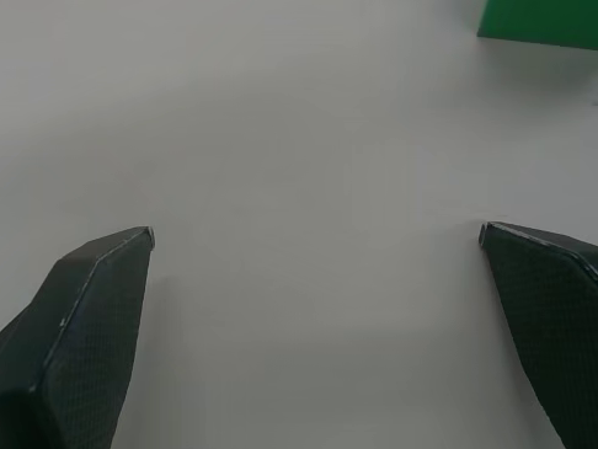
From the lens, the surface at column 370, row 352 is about 9.8 cm away.
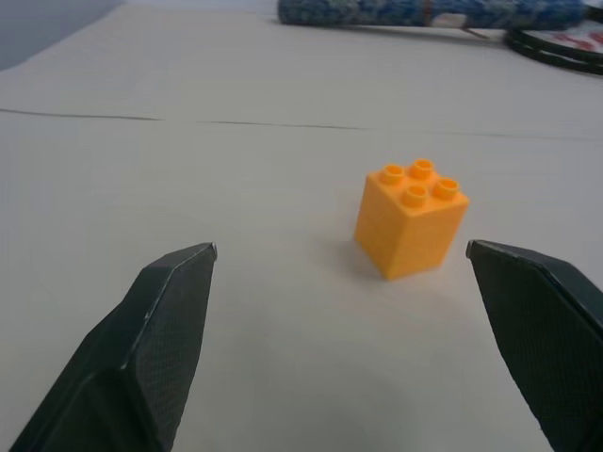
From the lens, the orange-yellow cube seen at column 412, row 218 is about 13.6 cm away.
